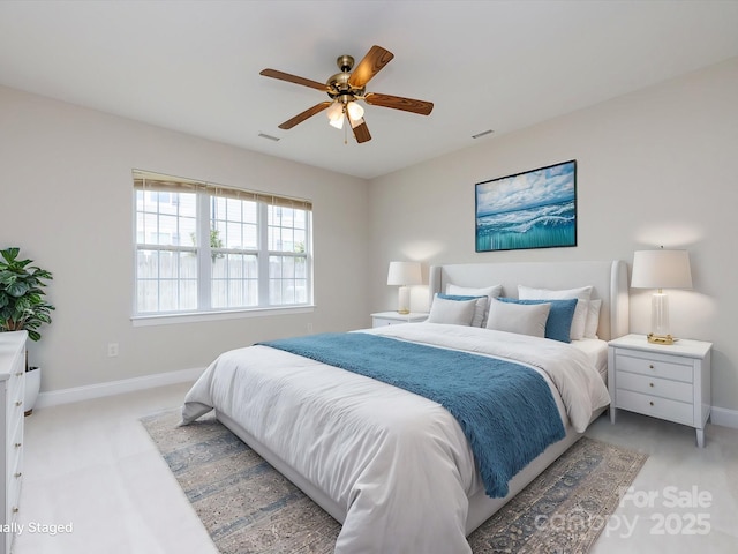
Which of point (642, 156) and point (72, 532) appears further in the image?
point (642, 156)

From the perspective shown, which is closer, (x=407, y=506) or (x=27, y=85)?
(x=407, y=506)

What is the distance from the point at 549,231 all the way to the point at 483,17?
2071 millimetres

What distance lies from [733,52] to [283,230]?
14.4ft

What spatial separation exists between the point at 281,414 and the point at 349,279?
3.56 m

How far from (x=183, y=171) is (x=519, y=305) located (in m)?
3.63

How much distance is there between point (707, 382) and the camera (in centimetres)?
252

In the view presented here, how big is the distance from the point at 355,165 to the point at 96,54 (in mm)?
2954

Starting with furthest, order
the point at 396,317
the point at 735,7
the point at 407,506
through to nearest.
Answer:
the point at 396,317 → the point at 735,7 → the point at 407,506

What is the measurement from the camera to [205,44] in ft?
7.74

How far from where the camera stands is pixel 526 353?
7.34ft

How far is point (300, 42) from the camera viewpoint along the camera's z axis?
2.33m

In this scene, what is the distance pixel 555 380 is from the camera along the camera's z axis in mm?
2062

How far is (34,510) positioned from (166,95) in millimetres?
2961

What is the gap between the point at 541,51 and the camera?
242cm

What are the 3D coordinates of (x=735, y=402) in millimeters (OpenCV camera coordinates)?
(2651, 906, 2584)

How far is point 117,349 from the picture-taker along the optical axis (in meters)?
3.44

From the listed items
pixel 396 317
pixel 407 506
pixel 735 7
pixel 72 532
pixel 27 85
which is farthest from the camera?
pixel 396 317

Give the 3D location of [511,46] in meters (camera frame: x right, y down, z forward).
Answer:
(0.95, -1.53, 2.37)

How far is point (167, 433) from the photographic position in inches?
99.7

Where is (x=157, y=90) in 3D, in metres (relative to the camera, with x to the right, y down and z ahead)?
(-1.74, -1.54, 2.94)

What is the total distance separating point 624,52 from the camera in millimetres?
2443

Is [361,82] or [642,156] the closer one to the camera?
[361,82]
